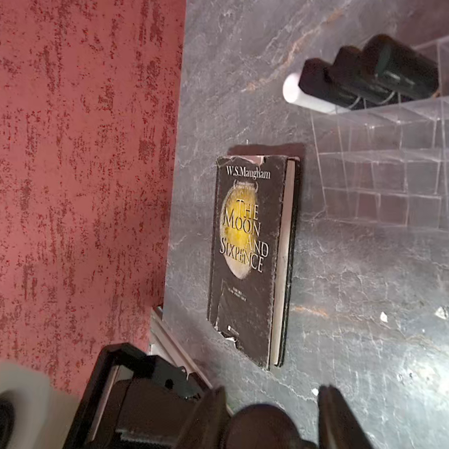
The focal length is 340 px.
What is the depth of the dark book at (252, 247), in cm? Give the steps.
Real span ≈ 21.6 cm
Edges: (245, 354), (259, 156)
Apparent span = √((259 − 245)² + (354 − 156)²) = 198 px
Distance = focal length × real span / apparent span = 340 × 21.6 / 198 = 37.1 cm
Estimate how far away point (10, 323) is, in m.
0.563
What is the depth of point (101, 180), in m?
0.608
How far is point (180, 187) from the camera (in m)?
0.600
